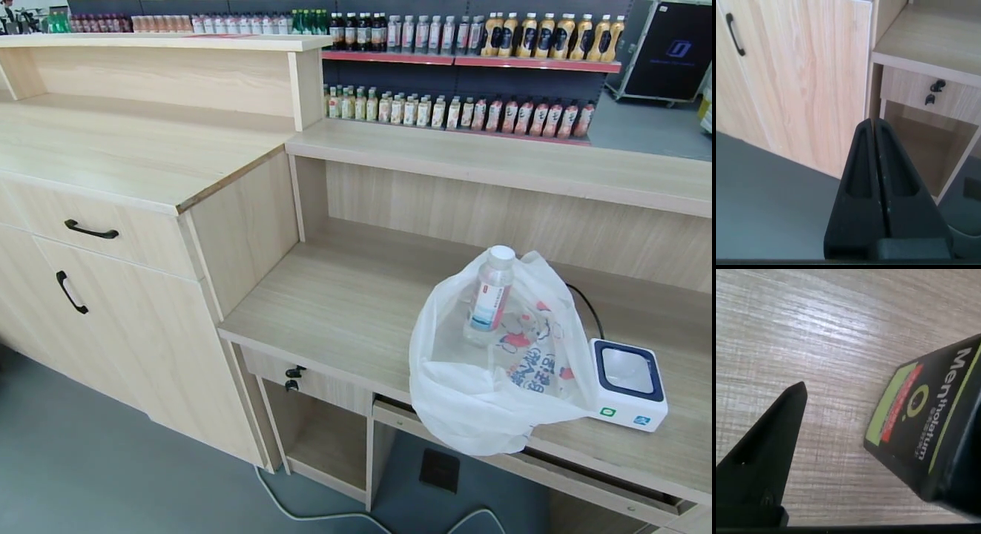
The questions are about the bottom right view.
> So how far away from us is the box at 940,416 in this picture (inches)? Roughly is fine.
Depth: 4 inches.
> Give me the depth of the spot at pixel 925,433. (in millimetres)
96 millimetres, roughly.
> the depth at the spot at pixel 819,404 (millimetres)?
Somewhere near 157 millimetres.
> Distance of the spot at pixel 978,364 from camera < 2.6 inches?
No
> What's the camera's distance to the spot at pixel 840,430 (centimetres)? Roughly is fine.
Maybe 16 centimetres.
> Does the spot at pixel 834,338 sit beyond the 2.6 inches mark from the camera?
Yes
